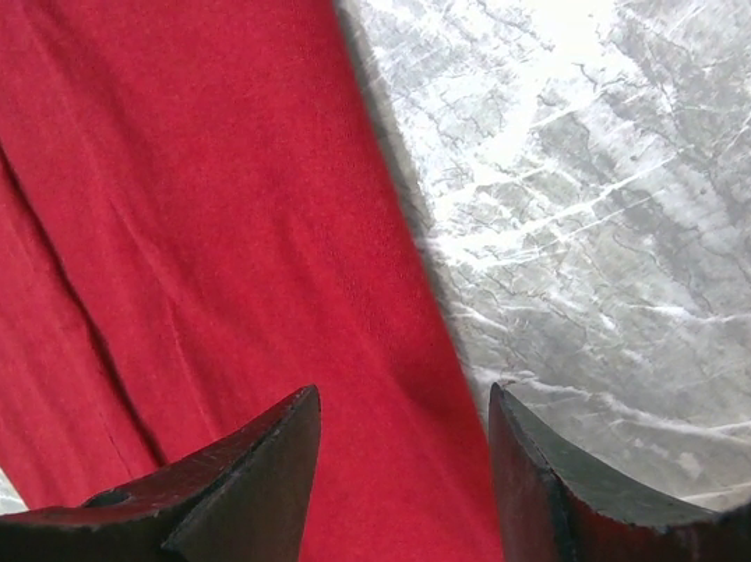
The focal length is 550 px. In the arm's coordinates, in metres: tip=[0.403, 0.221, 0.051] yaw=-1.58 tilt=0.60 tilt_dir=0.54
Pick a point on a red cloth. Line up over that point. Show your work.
Red cloth: at (191, 251)
Where the gripper would land: (440, 353)
Gap right in the image ≈ -0.091 m
Gap up in the image ≈ 0.028 m
Image right, in the arm's axes = (cos(yaw), sin(yaw)) = (cos(-1.58), sin(-1.58)) = (-0.009, -1.000)
Image up, in the arm's axes = (-sin(yaw), cos(yaw)) = (1.000, -0.009)
Move = gap right * image right + gap up * image up = -0.091 * (-0.009, -1.000) + 0.028 * (1.000, -0.009) = (0.029, 0.091) m
New position = tip + move = (0.403, 0.221) + (0.029, 0.091) = (0.432, 0.312) m
Distance to move = sqrt(0.029^2 + 0.091^2) = 0.096 m
Lined up before the move (within 0.02 m)? 0.096 >= 0.02, so no
